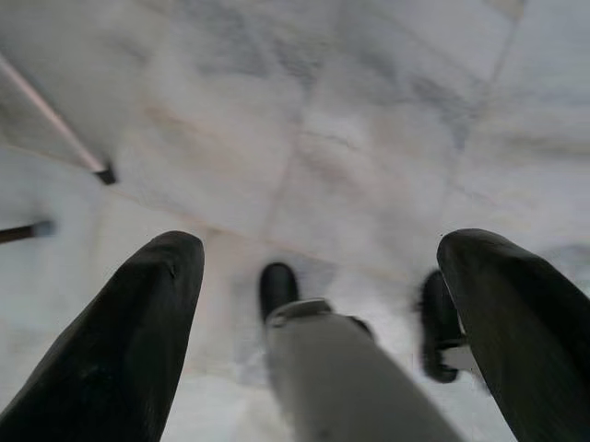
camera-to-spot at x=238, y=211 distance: 0.614 metres
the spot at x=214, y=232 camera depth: 0.611 metres
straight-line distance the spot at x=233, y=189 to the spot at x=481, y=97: 0.452 metres
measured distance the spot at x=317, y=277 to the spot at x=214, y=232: 0.185 metres
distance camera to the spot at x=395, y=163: 0.634 metres
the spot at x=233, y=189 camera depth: 0.612 metres
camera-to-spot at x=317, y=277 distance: 0.628 metres
